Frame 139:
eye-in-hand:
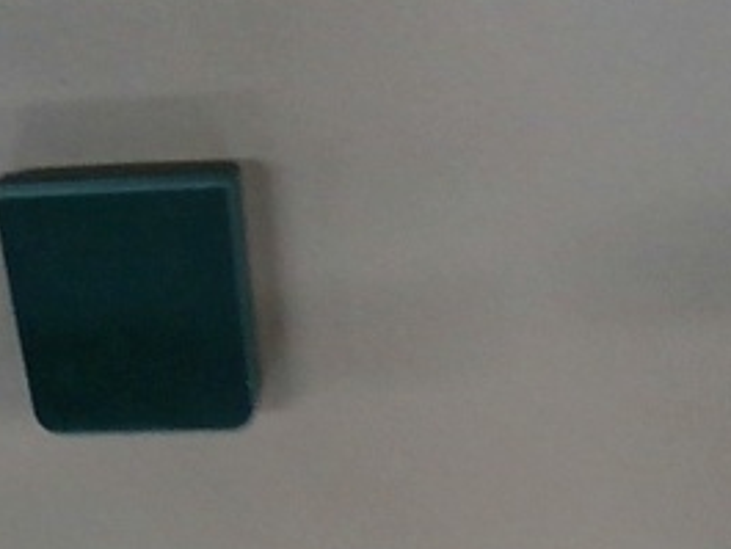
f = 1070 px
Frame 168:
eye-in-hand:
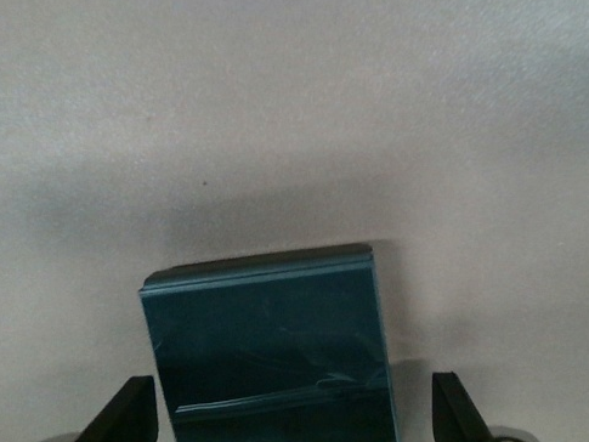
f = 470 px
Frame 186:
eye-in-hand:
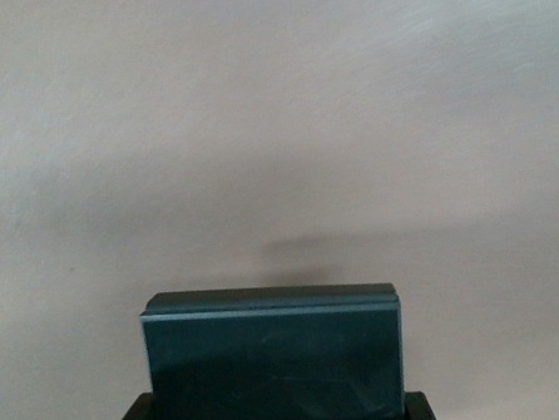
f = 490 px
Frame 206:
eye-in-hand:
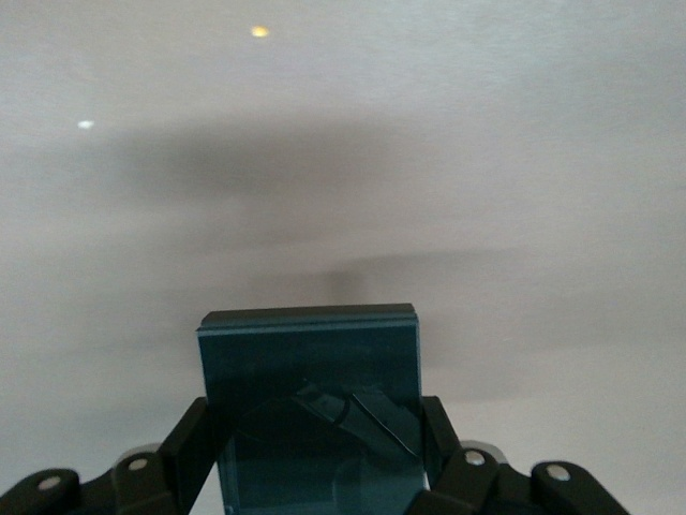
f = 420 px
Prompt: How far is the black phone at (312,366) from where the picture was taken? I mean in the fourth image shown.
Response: 5.2 in

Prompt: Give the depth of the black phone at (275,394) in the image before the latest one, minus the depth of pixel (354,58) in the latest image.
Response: -1.3 in

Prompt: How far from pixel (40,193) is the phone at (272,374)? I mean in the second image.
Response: 3.7 in

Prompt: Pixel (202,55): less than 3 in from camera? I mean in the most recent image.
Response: No

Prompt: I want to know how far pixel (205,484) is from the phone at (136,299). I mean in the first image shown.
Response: 3.0 in

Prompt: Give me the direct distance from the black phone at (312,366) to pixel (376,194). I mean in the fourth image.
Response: 3.4 in

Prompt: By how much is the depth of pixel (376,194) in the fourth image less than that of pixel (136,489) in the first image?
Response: 6.9 in

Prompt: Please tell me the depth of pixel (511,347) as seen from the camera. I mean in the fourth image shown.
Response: 8.3 in

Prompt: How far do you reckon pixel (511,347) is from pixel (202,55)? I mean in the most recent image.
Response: 7.7 in

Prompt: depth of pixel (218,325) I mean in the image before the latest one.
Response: 5.1 in

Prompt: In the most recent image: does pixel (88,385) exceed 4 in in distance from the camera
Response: Yes

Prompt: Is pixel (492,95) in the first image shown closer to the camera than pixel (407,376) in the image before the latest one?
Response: No

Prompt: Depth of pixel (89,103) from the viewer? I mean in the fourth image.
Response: 6.8 in

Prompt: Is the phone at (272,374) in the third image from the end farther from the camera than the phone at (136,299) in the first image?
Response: No

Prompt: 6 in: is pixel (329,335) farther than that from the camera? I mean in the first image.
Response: Yes

